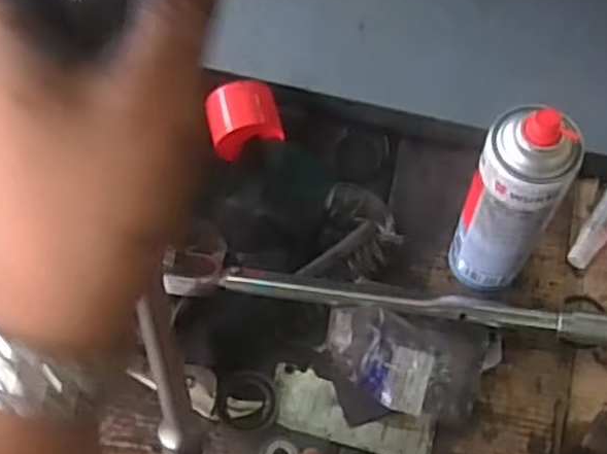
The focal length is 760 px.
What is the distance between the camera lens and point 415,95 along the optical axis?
75.82 inches

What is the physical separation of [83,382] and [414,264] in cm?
50.9

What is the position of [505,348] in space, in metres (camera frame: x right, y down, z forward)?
(0.173, 0.104, 0.642)

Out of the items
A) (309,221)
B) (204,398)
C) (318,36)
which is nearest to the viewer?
(204,398)

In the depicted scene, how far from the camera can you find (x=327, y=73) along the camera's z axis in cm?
186.8

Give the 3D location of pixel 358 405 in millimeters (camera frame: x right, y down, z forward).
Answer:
(45, 147, 619)

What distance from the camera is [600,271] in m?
0.686

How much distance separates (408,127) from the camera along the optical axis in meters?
0.733

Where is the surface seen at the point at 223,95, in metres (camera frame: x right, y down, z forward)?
(-0.074, -0.122, 0.713)

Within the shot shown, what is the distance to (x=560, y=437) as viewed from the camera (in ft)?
2.029

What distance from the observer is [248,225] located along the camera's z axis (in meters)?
0.683

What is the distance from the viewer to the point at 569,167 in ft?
1.676

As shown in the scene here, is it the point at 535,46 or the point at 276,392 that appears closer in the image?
the point at 276,392

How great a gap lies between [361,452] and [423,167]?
275 mm

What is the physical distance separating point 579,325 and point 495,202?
161 millimetres

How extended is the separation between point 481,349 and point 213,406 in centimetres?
22.9

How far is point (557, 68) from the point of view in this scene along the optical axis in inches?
75.58

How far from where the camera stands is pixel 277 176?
2.365ft

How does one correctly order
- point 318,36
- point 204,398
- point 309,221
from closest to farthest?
point 204,398, point 309,221, point 318,36

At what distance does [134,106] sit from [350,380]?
1.433ft

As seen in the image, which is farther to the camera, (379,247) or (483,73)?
(483,73)

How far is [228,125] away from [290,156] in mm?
67

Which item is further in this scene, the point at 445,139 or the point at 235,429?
the point at 445,139
